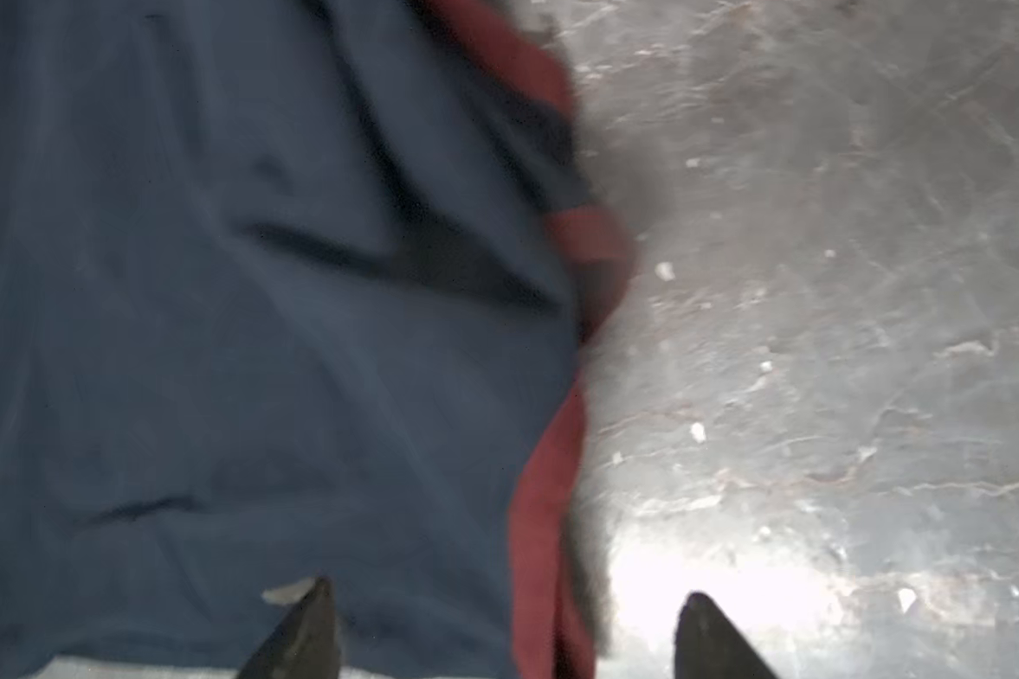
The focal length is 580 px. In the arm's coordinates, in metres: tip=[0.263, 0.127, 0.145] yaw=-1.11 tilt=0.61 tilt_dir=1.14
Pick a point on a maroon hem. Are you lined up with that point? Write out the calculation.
Maroon hem: pixel (549, 529)
Going straight down, the gripper lands at: (651, 422)
Offset right in the picture ≈ -0.029 m
Offset up in the picture ≈ -0.028 m
Picture right, in the arm's axes = (cos(yaw), sin(yaw)) = (cos(-1.11), sin(-1.11)) = (0.445, -0.896)
Picture up, in the arm's axes = (-sin(yaw), cos(yaw)) = (0.896, 0.445)
Move = offset right · picture right + offset up · picture up = -0.029 · (0.445, -0.896) + (-0.028) · (0.896, 0.445) = (-0.038, 0.014) m
Goal = tip + move = (0.263, 0.127) + (-0.038, 0.014) = (0.225, 0.141) m
Distance to move = √((-0.038)² + 0.014²) = 0.040 m
Lined up (within 0.02 m)? 0.040 ≥ 0.02, so no
